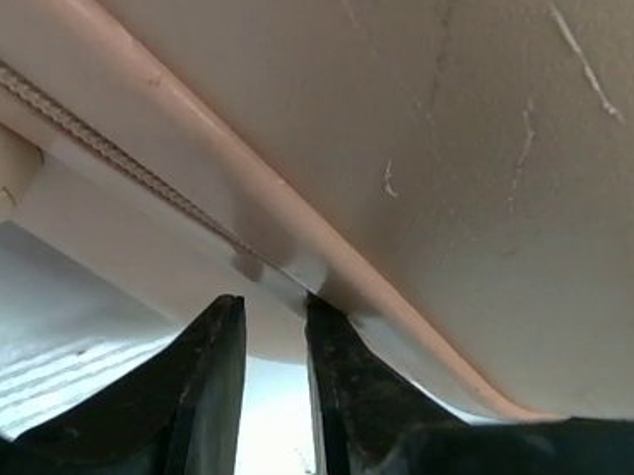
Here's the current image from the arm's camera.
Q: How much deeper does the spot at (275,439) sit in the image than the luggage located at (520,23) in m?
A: about 0.206m
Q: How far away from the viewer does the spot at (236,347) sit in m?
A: about 0.136m
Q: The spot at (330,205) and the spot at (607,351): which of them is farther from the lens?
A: the spot at (607,351)
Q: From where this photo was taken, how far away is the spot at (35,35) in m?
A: about 0.080m
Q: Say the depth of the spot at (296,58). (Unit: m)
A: about 0.080m
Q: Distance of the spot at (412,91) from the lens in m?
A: about 0.081m
